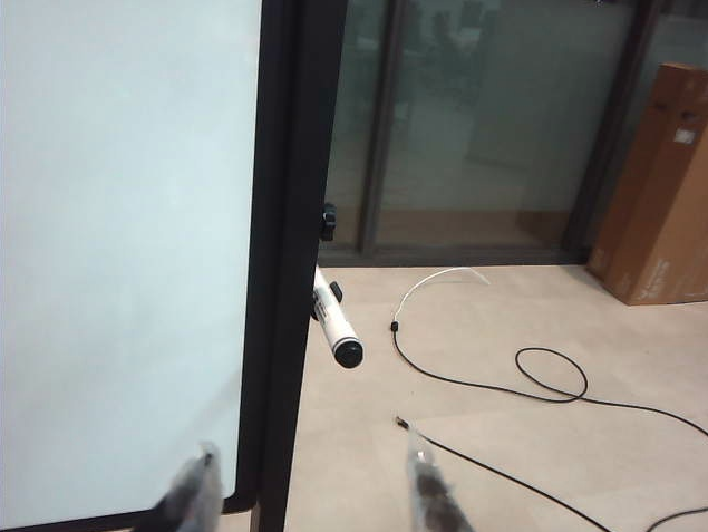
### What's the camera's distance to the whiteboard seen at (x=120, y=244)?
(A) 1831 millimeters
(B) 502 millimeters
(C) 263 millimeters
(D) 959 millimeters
C

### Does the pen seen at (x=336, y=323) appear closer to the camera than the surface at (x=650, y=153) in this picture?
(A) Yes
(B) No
A

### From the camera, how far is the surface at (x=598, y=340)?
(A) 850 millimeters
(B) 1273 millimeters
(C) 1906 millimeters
C

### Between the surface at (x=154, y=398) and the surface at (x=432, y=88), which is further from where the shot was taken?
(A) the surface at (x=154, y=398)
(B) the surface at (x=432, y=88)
B

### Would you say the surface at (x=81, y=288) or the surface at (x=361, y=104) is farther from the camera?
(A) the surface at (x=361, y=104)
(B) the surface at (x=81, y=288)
A

